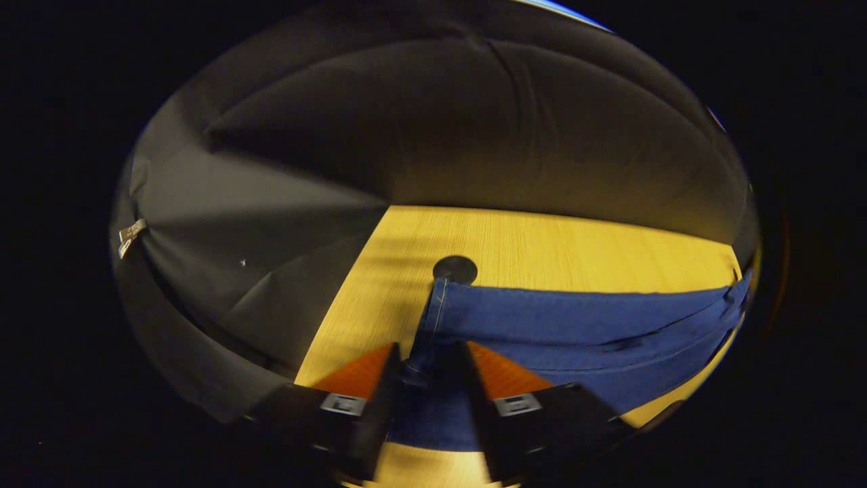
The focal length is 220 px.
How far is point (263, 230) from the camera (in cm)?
32.8
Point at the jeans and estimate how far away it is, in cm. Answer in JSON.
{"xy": [582, 324], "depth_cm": 19.3}
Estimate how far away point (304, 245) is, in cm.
39.8
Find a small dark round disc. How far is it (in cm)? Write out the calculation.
Location: (456, 269)
Edge pixels: (435, 264), (477, 273)
Size in the image = √((477 - 435)² + (273 - 264)²) = 43 px
True size ≈ 5.9 cm
Distance from the camera = focal length × true size / size in the image = 220 × 5.9 / 43 = 30.2 cm
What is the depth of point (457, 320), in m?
0.226
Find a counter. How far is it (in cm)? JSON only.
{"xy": [555, 251], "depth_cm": 28.7}
